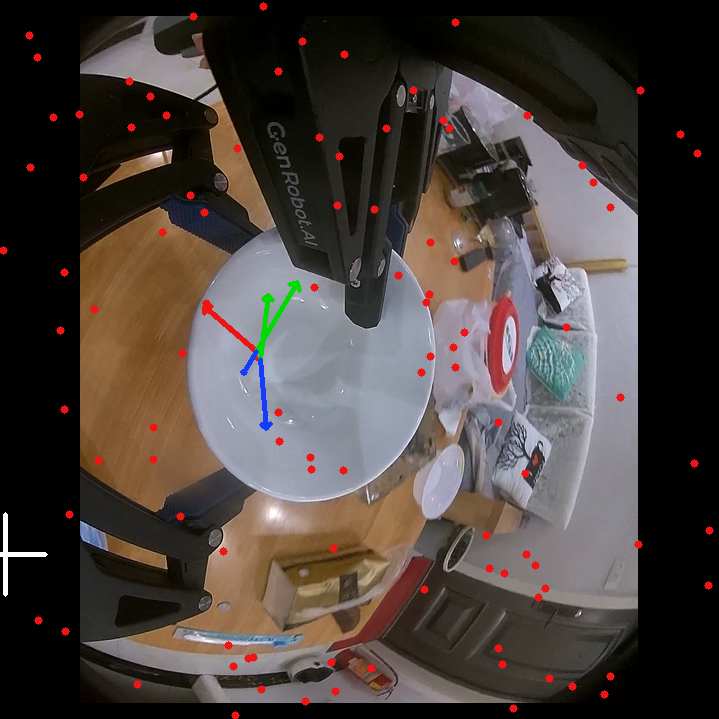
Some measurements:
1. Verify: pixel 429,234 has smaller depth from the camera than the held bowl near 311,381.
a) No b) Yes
a)
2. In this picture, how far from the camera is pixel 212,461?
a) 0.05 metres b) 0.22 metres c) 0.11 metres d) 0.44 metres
b)
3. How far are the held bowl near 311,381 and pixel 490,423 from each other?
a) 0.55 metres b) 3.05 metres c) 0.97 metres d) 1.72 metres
c)
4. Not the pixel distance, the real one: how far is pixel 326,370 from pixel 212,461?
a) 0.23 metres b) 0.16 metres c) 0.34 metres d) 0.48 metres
b)
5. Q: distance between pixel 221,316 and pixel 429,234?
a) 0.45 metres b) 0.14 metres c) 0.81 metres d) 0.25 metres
a)
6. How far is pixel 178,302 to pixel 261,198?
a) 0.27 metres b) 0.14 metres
b)
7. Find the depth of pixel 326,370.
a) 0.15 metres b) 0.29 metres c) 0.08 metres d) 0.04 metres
a)
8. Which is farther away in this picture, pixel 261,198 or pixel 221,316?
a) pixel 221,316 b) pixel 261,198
b)
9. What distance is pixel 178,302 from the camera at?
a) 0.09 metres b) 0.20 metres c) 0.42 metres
b)
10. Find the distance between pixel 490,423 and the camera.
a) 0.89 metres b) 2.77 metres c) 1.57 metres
a)
